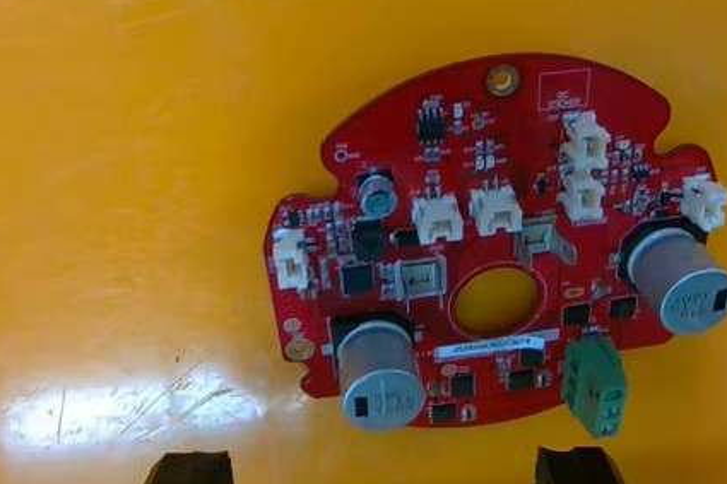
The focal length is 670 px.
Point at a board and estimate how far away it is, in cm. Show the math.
Location: (498, 250)
Endpoints: (266, 237), (707, 250)
Size in the image = sqrt((707 - 266)^2 + (250 - 237)^2) = 441 px
Physical size ≈ 8.6 cm
Depth = focal length * physical size / size in the image = 670 * 8.6 / 441 = 13.1 cm
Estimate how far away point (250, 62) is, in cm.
12.4
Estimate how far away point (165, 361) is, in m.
0.14
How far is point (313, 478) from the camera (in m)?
0.16
